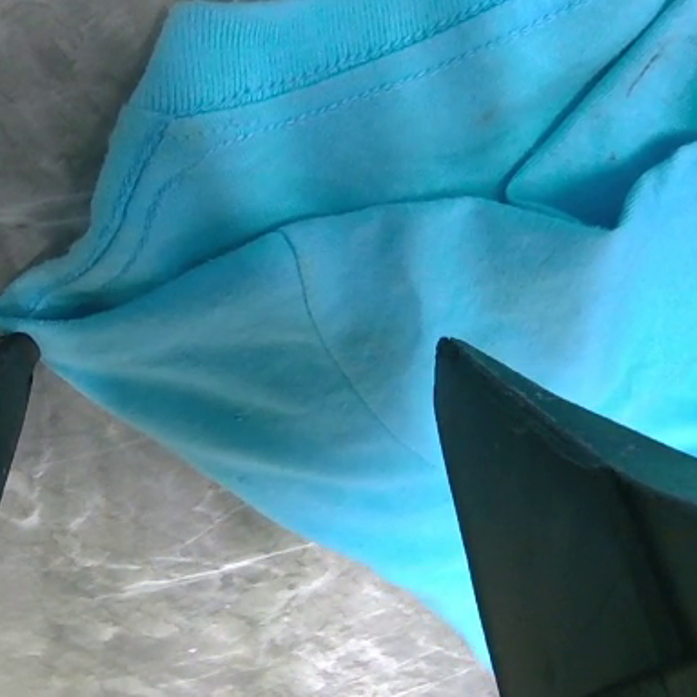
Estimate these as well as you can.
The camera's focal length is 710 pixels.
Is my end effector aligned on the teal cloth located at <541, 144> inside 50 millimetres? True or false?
false

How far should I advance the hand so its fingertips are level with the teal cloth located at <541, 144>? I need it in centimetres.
roughly 3 centimetres

